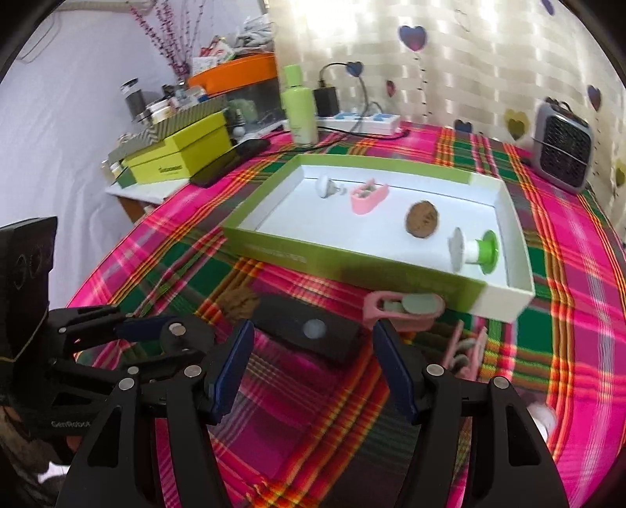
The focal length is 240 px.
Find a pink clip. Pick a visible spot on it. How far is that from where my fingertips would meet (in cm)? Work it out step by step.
Where the fingertips would meet: at (313, 328), depth ≈ 12.9 cm
Pink clip: at (366, 196), depth ≈ 23.2 cm
Ahead = object depth - fingertip depth = 23.2 - 12.9 = 10.3 cm
Right of the fingertips ≈ 5.4 cm
Down from the fingertips ≈ -10.3 cm
Total distance = sqrt(ahead^2 + right^2 + down^2) = sqrt(10.3^2 + 5.4^2 + (-10.3)^2) = 15.5 cm
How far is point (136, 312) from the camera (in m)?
0.197
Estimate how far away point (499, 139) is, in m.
0.369
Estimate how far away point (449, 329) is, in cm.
13.4
